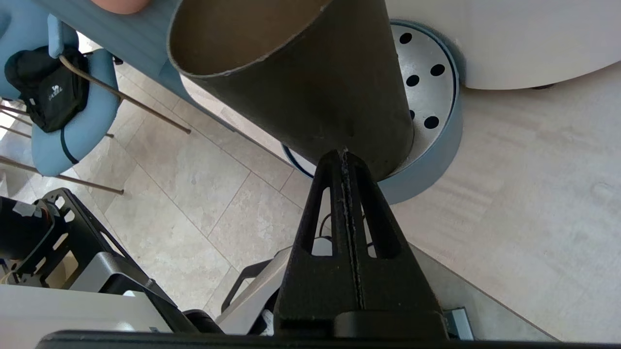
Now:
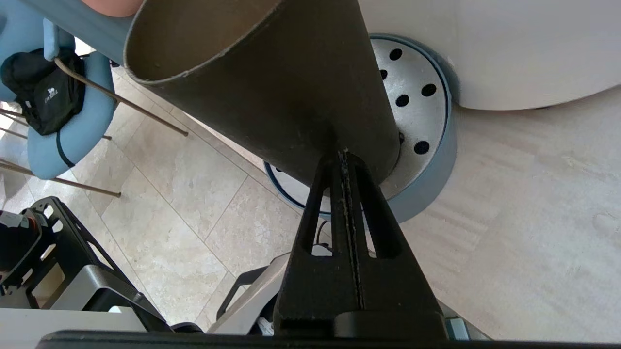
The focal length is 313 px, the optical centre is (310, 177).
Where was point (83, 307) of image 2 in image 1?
[99, 290]
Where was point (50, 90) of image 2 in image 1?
[54, 87]
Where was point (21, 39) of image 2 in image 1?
[26, 37]
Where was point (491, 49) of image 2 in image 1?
[496, 29]
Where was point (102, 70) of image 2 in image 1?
[106, 68]
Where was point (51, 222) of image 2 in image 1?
[62, 212]
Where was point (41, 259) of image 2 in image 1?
[54, 248]
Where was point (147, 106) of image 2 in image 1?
[150, 104]
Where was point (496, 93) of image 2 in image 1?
[500, 73]
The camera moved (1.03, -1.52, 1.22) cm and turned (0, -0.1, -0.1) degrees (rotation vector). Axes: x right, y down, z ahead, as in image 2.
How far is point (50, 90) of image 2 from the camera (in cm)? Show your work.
In image 1: (54, 87)
Lens distortion: small
With the camera's turn undone = (54, 87) rotated by (0, 0.1, 0.1) degrees = (55, 87)
Shift in x = 55 - 50 = 5 px, too small to triangulate
Estimated depth ≈ 128.4 cm
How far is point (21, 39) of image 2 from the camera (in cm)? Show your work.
In image 1: (26, 37)
Lens distortion: small
With the camera's turn undone = (26, 37) rotated by (0, 0.1, 0.1) degrees = (27, 37)
Shift in x = 27 - 21 = 6 px, too small to triangulate
Estimated depth ≈ 131.8 cm
